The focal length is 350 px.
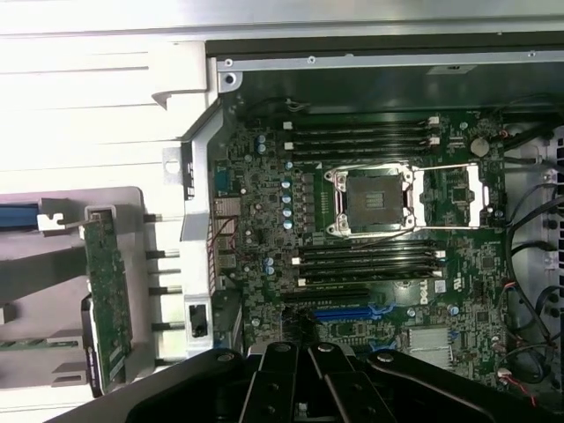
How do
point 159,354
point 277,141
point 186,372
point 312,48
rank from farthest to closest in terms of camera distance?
point 159,354
point 277,141
point 312,48
point 186,372

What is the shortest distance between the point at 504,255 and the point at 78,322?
1.520 feet

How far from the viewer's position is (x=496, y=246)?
0.37m

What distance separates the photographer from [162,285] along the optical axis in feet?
1.24

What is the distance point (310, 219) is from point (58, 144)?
28.2 centimetres

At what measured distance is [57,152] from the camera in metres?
0.37

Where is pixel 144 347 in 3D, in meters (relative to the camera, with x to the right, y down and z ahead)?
(-0.146, 0.142, 0.370)

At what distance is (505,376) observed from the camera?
0.37 meters

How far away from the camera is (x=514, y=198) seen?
37.1cm

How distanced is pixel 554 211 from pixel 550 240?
33mm

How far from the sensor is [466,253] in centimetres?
36.7

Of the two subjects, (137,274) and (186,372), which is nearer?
(186,372)

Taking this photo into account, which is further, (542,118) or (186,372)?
(542,118)

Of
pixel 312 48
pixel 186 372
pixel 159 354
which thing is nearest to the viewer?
pixel 186 372

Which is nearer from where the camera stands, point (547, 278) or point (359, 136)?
point (359, 136)

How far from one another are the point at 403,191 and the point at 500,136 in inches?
4.66

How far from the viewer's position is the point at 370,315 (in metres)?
0.36

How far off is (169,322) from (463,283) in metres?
0.32

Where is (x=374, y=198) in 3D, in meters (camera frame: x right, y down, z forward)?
(0.096, -0.018, 0.360)

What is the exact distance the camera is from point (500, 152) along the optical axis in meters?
0.36

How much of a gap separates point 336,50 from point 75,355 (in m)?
0.39

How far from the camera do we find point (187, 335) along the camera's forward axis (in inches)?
8.29

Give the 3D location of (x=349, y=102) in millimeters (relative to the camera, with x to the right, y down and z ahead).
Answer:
(66, -109, 334)
